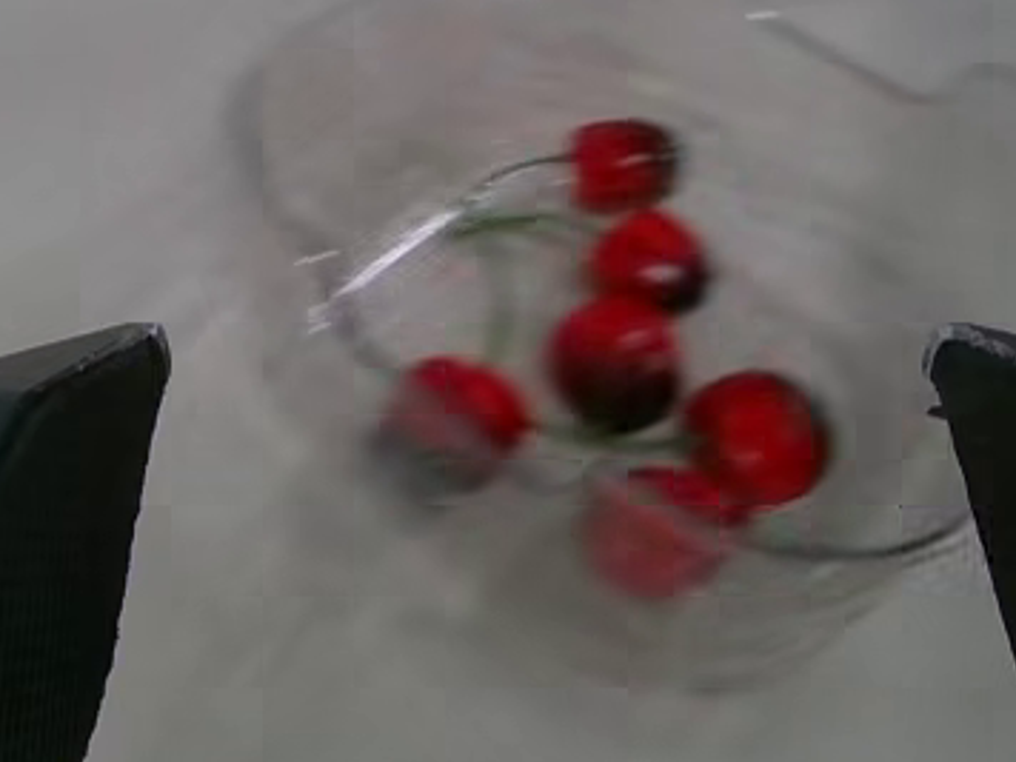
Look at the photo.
the cherry at pixel x=612, y=355 measured width (inches): 1.2
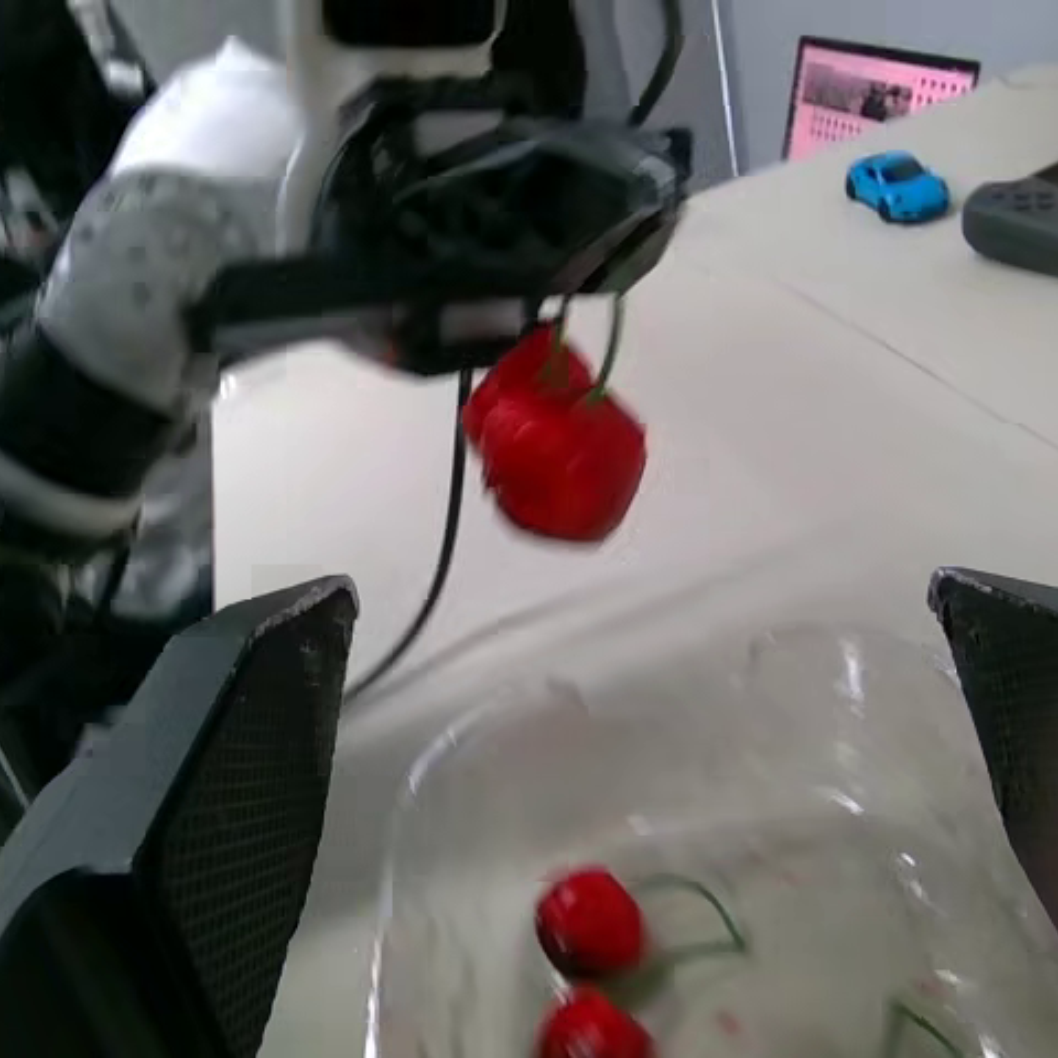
the red cherry at pixel x=591, y=926 measured width (inches): 1.2
